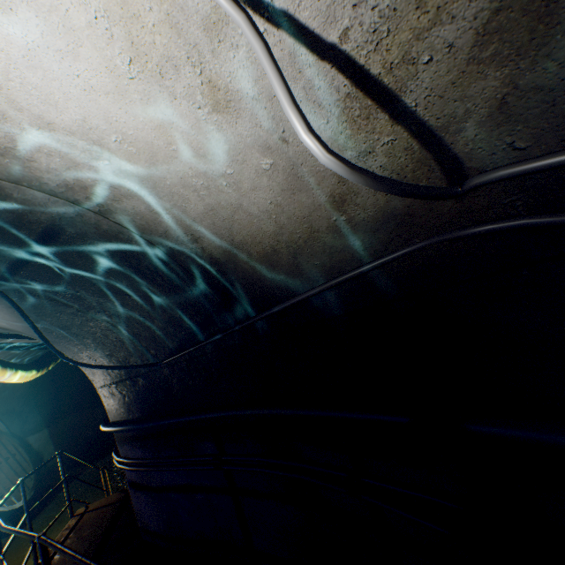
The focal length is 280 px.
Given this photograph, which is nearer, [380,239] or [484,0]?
[484,0]

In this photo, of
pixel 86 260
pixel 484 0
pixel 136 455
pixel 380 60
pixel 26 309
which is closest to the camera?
pixel 484 0

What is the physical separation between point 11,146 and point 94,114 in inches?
25.5

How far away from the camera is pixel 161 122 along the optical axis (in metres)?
1.39

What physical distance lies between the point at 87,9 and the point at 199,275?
1.70m

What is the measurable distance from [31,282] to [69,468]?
12.0 metres

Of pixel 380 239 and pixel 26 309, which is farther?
pixel 26 309

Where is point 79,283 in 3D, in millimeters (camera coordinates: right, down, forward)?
(-2131, 14, 2959)

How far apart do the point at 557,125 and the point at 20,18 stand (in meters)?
1.86

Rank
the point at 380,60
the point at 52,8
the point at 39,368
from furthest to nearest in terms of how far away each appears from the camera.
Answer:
the point at 39,368 > the point at 52,8 > the point at 380,60

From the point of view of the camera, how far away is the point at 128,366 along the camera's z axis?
128 inches

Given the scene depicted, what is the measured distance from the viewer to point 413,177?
3.54ft

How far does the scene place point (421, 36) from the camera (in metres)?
0.80

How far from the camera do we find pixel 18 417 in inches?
367

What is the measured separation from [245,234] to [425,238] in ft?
3.48

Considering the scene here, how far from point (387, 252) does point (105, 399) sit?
15.2 feet

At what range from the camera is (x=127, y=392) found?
378cm

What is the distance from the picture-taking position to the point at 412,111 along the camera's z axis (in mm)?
942

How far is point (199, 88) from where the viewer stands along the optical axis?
1216mm

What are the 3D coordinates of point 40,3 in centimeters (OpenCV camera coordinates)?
(-88, -102, 103)

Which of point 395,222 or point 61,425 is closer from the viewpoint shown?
point 395,222

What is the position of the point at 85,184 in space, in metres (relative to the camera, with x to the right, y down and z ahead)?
(-1.31, -0.65, 1.88)

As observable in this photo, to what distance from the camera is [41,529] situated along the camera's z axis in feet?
24.3
